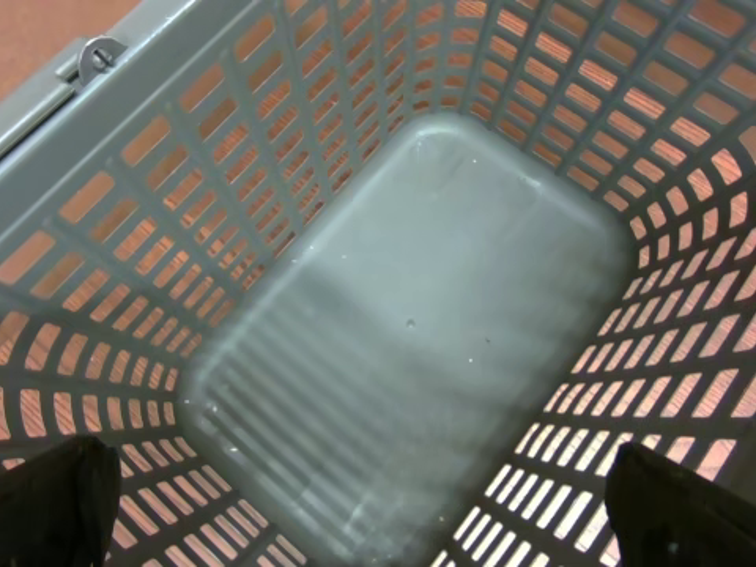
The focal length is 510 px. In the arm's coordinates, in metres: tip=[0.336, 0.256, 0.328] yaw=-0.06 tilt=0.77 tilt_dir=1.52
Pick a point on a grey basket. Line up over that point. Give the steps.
Grey basket: pixel (347, 241)
Where the gripper would land: (356, 453)
Error right in the picture: about -0.007 m
Error up in the picture: about 0.155 m
Picture right, in the arm's axes = (cos(yaw), sin(yaw)) = (cos(-0.06), sin(-0.06)) = (0.998, -0.060)
Picture up, in the arm's axes = (-sin(yaw), cos(yaw)) = (0.060, 0.998)
Move = error right * picture right + error up * picture up = -0.007 * (0.998, -0.060) + 0.155 * (0.060, 0.998) = (0.002, 0.155) m
Goal = tip + move = (0.336, 0.256) + (0.002, 0.155) = (0.338, 0.411) m
Distance to move = sqrt(0.002^2 + 0.155^2) = 0.155 m
Lined up before moving (within 0.02 m)? 0.155 >= 0.02, so no
